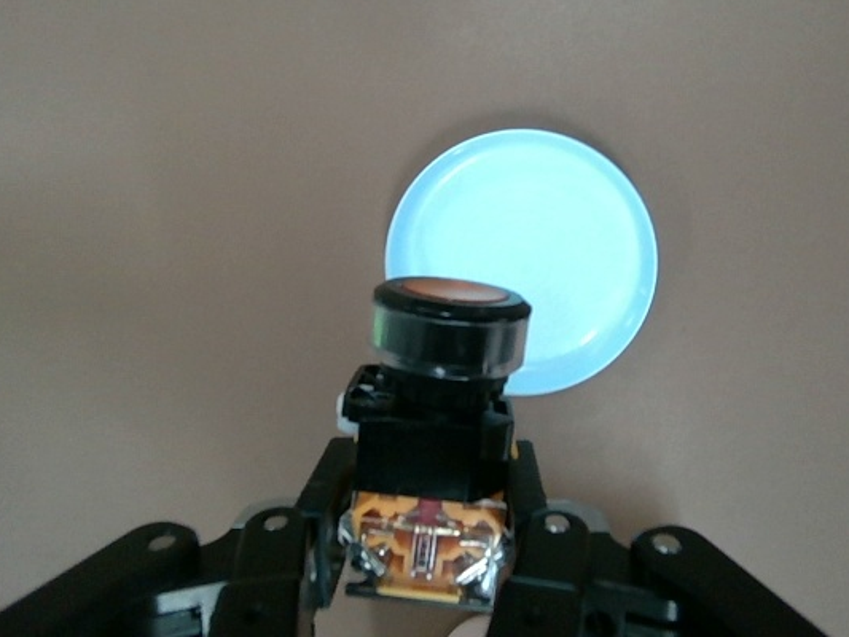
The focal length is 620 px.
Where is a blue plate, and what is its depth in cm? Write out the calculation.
Pixel: (523, 260)
Opposite edges: (437, 160), (630, 343)
Size in pixels = sqrt((630 - 437)^2 + (343 - 160)^2) = 266 px
Real size: about 18.4 cm
Depth = focal length * real size / size in pixels = 620 * 18.4 / 266 = 42.9 cm
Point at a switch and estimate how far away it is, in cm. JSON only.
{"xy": [440, 398], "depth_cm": 13.5}
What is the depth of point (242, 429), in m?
0.49
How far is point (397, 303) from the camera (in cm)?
13.7
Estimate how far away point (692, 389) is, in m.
0.45
